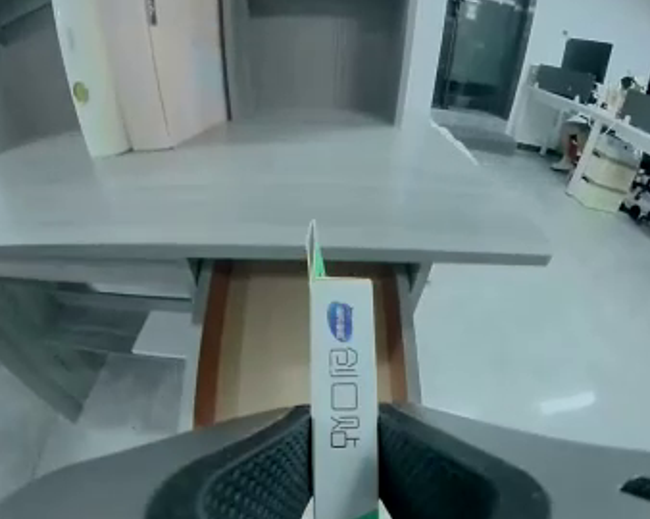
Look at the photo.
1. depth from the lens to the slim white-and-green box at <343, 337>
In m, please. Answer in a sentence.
Seen from the camera, the slim white-and-green box at <343, 337> lies at a depth of 0.107 m.
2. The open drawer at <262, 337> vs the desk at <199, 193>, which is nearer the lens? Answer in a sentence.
Of the open drawer at <262, 337> and the desk at <199, 193>, the camera is closer to the desk.
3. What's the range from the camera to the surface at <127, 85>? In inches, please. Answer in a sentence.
From the lens, the surface at <127, 85> is about 10.9 in away.
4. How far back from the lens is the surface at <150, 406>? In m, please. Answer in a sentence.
The z-distance from the camera to the surface at <150, 406> is 0.703 m.
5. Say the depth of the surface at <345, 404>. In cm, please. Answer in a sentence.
Measured from the camera, the surface at <345, 404> is 9.9 cm away.
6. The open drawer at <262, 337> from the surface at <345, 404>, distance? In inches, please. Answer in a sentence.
The distance of the open drawer at <262, 337> from the surface at <345, 404> is about 8.4 in.
